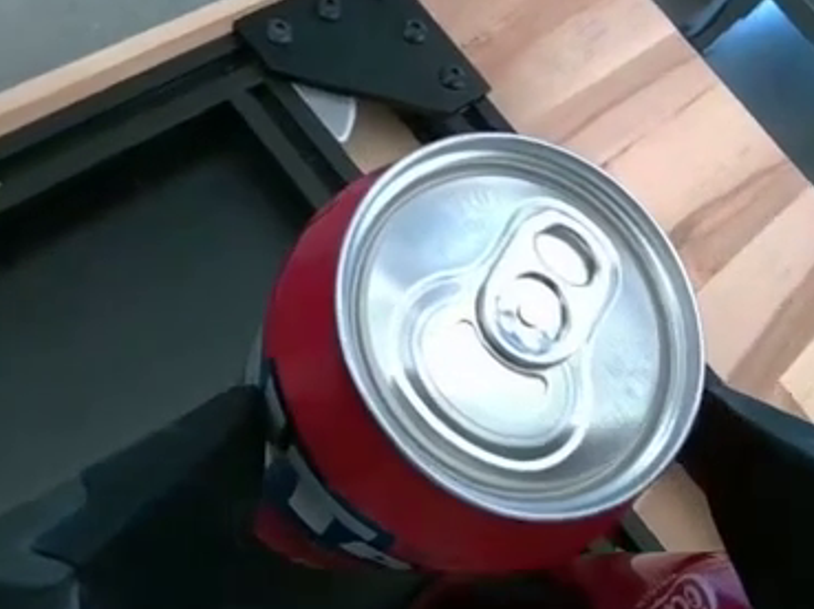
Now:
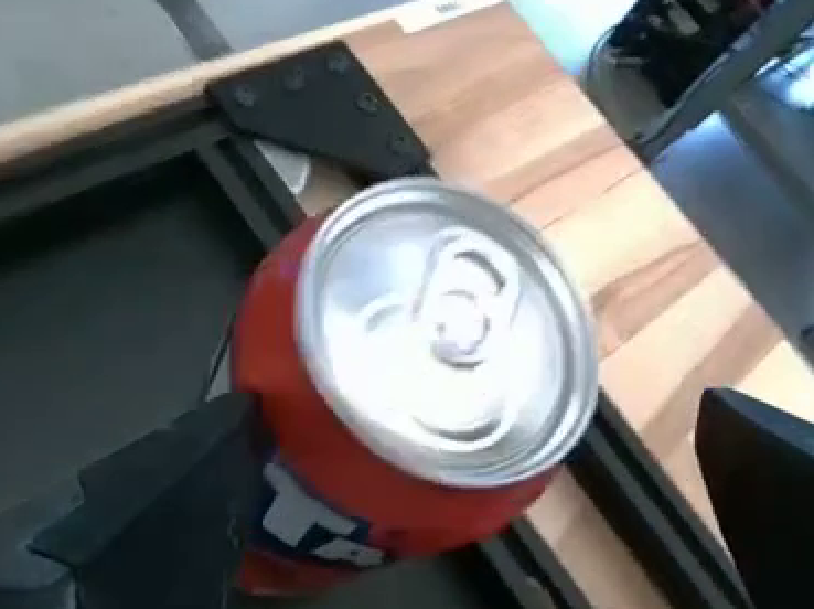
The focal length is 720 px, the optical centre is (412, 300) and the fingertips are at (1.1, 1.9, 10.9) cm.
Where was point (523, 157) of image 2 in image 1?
[588, 79]
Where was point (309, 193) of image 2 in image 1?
[357, 140]
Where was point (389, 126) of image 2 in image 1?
[440, 57]
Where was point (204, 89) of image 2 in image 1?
[232, 28]
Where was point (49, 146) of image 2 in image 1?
[70, 107]
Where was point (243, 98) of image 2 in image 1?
[277, 35]
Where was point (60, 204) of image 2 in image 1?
[88, 172]
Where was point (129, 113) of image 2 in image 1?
[154, 62]
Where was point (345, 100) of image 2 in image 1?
[389, 29]
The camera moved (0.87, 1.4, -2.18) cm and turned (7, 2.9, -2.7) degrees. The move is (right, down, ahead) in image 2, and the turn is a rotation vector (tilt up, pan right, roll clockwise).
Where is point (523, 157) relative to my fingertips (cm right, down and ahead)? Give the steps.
Same point in image 1: (588, 79)
Lens distortion: small
With the camera's turn undone = (588, 79) rotated by (-7, -2.9, 2.7) degrees = (553, 181)
Shift in x = 553 − 523 = 30 px
Pixels from centre = 553 − 412 = 141 px
Depth = (focal length × move right − pixels from centre × move ahead) / shift = (720 × 0.87 − 141 × (-2.18)) / 30 = (626.4 − (-307.38)) / 30 = 933.78 / 30 = 31.1 cm
Right of the camera = (x − centre x) × depth / focal length = (523 − 412) × 31.1 / 720 = 4.8 cm
Down from the camera = (y − centre y) × depth / focal length = (157 − 300) × 31.1 / 720 = -6.2 cm
Offset = (right, down, depth) − fingertips = (4.8, -6.2, 31.1) − (1.1, 1.9, 10.9) = (3.7, -8.1, 20.2) cm
Between the fingers? no
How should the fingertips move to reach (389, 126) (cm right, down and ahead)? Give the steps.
Same point in image 1: (440, 57)
Lens distortion: small
With the camera's turn undone = (440, 57) rotated by (-7, -2.9, 2.7) degrees = (412, 152)
Shift in y = 152 − 126 = 26 px
Pixels from centre = 152 − 300 = -148 px
Depth = (focal length × move down − pixels from centre × move ahead) / shift = (720 × 1.4 − (-148) × (-2.18)) / 26 = (1008 − 322.64) / 26 = 685.36 / 26 = 26.4 cm
Right of the camera = (x − centre x) × depth / focal length = (389 − 412) × 26.4 / 720 = -0.8 cm
Down from the camera = (y − centre y) × depth / focal length = (126 − 300) × 26.4 / 720 = -6.4 cm
Offset = (right, down, depth) − fingertips = (-0.8, -6.4, 26.4) − (1.1, 1.9, 10.9) = (-1.9, -8.3, 15.5) cm
Between the fingers? no
